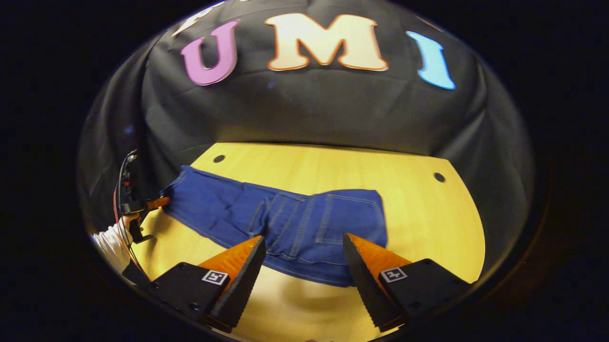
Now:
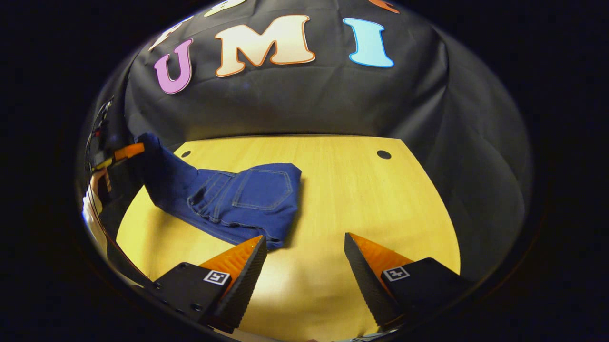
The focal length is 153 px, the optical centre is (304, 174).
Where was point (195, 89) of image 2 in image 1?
[237, 81]
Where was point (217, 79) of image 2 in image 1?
[269, 72]
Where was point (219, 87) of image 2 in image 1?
[270, 82]
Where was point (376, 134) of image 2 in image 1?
[428, 153]
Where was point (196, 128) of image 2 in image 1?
[232, 128]
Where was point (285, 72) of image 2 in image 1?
[353, 78]
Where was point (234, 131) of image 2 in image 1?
[283, 138]
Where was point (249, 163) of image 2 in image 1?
[309, 180]
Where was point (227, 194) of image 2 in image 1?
[303, 228]
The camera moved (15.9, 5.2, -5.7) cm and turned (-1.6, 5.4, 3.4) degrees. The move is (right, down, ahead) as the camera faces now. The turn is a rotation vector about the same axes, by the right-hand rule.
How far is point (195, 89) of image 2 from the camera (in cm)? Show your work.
In image 1: (237, 81)
Lens distortion: too large to triangulate
Depth by eye ≈ 37.6 cm
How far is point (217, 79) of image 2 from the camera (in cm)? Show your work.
In image 1: (269, 72)
Lens distortion: too large to triangulate
Depth by eye ≈ 36.8 cm
